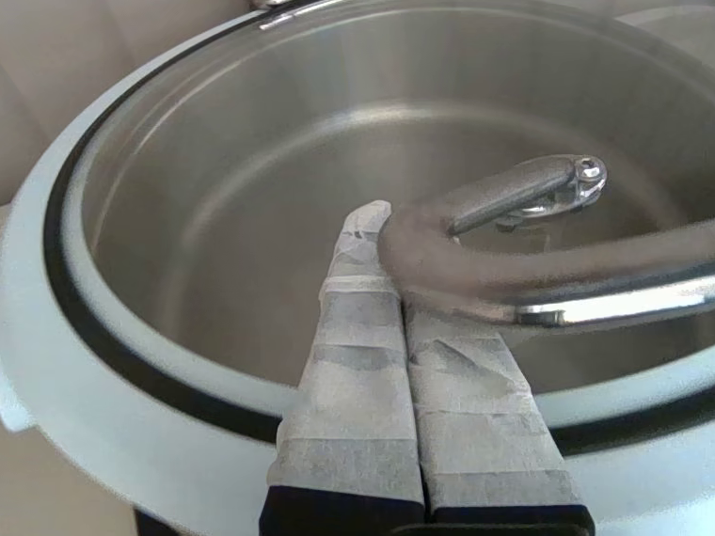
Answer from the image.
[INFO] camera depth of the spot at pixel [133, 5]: 389 millimetres
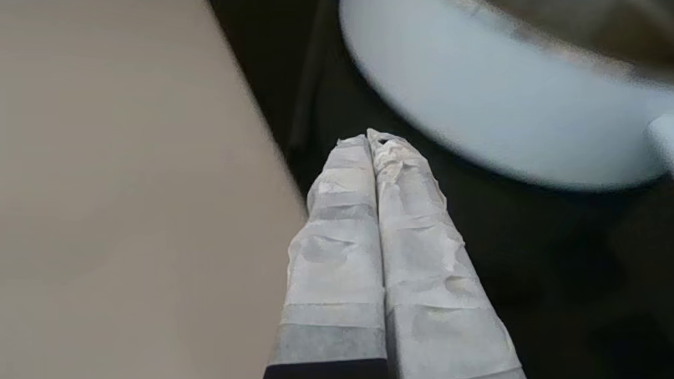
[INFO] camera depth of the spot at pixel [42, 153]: 305 millimetres
